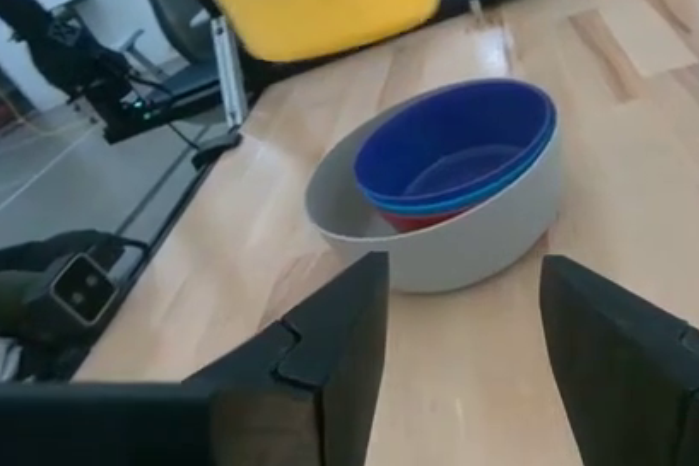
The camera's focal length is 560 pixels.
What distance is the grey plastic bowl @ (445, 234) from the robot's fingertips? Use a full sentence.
The grey plastic bowl @ (445, 234) is located 156 millimeters from the end effector's fingertips.
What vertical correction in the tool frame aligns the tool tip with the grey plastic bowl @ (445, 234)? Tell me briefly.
Move 62 millimeters down.
